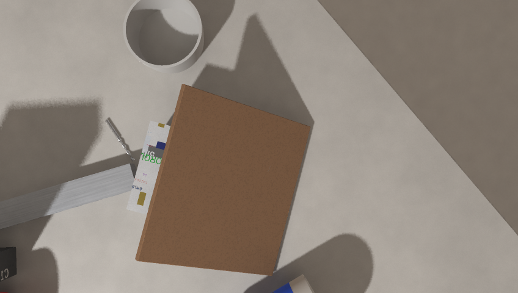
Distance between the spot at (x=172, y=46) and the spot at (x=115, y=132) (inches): 4 in
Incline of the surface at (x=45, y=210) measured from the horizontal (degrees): 0 deg
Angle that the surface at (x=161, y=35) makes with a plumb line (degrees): 90 deg
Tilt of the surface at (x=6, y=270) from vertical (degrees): 0 deg
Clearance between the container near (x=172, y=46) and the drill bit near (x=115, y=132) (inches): 3 in
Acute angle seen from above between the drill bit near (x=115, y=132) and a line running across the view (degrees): 56 deg
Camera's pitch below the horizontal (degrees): 88 deg
